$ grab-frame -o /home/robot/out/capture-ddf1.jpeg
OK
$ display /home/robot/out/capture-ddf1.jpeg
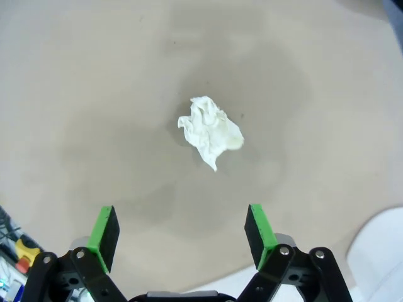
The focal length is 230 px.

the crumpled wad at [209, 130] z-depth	20 cm
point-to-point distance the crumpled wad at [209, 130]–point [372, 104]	18 cm
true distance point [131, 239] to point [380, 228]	35 cm
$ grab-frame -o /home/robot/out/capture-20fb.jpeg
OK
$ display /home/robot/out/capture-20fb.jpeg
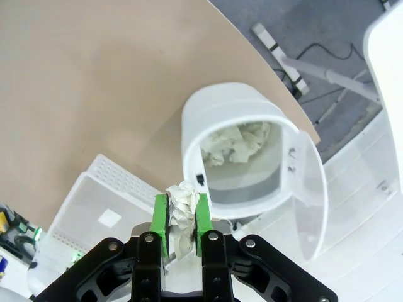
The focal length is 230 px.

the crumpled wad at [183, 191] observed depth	15 cm
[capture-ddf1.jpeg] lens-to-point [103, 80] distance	19 cm
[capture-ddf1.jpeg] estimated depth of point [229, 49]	18 cm
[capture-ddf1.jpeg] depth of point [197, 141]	21 cm
